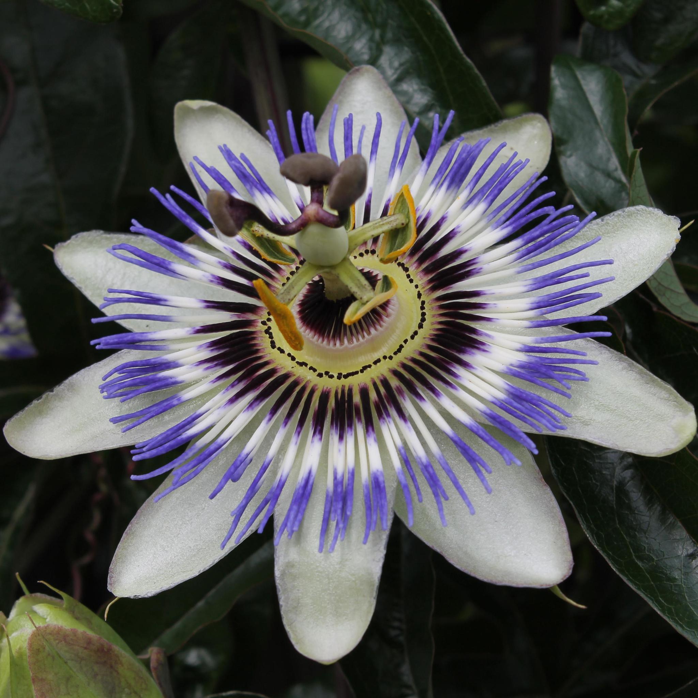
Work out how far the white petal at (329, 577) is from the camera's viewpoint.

156mm

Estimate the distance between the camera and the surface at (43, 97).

210mm

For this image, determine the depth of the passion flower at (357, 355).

176mm

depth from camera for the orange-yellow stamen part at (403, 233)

167mm

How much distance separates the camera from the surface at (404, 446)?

164mm

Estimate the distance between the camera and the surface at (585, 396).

159mm

